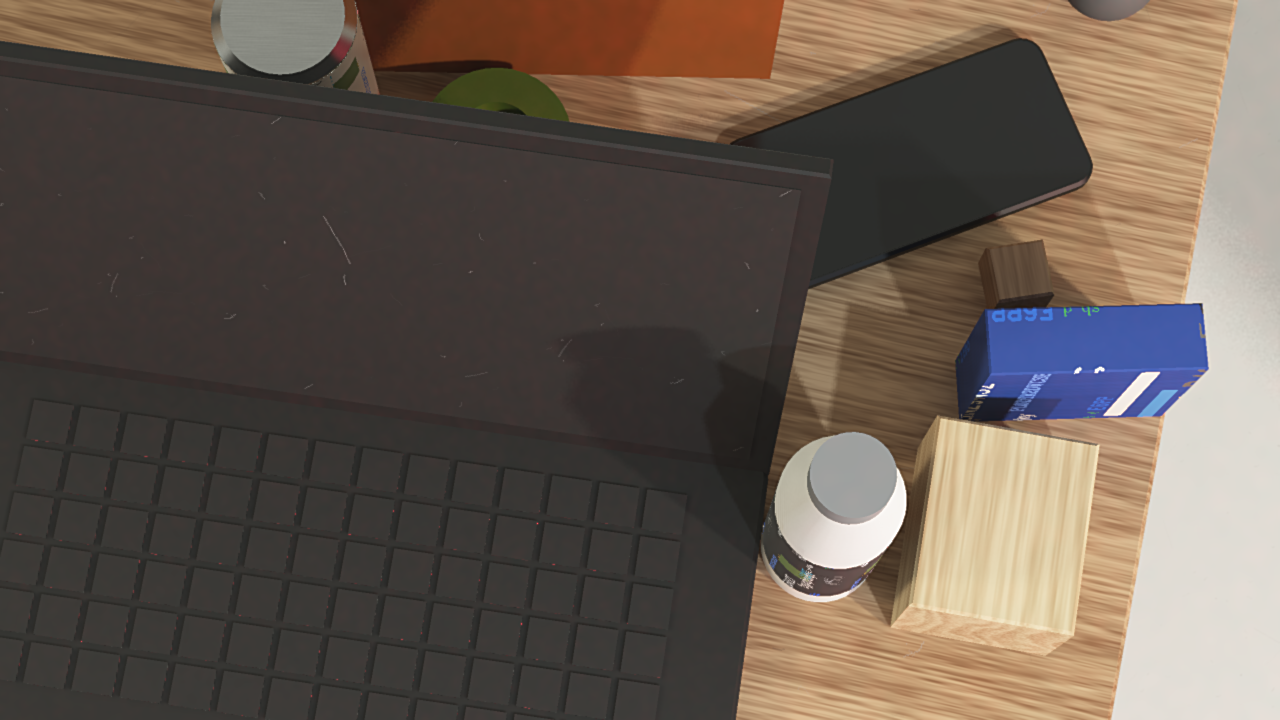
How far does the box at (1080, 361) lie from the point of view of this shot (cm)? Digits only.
87.9
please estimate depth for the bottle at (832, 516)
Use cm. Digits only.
81.0
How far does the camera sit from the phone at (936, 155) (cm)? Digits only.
97.4
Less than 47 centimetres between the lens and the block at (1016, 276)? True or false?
False
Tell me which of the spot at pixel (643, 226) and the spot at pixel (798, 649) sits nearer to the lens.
spot at pixel (643, 226)
